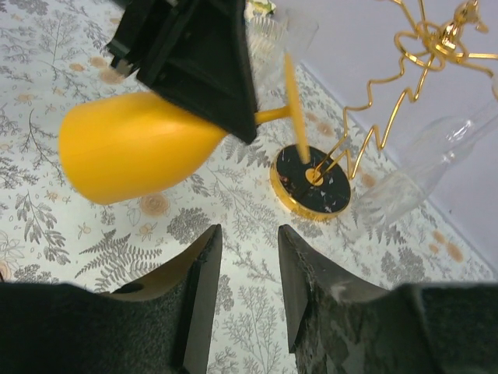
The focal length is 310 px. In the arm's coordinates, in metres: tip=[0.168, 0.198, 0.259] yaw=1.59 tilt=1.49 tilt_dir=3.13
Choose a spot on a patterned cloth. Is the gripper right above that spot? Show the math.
Patterned cloth: pixel (57, 237)
Spot straight below the gripper: (176, 327)
Error right in the image ≈ -0.152 m
Error up in the image ≈ 0.087 m
Image right, in the arm's axes = (cos(yaw), sin(yaw)) = (cos(1.59), sin(1.59)) = (-0.019, 1.000)
Image up, in the arm's axes = (-sin(yaw), cos(yaw)) = (-1.000, -0.019)
Move = error right · image right + error up · image up = -0.152 · (-0.019, 1.000) + 0.087 · (-1.000, -0.019) = (-0.084, -0.154) m
Goal = tip + move = (0.168, 0.198) + (-0.084, -0.154) = (0.084, 0.044) m
Length of the move = √((-0.084)² + (-0.154)²) = 0.175 m
Lined up (within 0.02 m)? 0.175 ≥ 0.02, so no
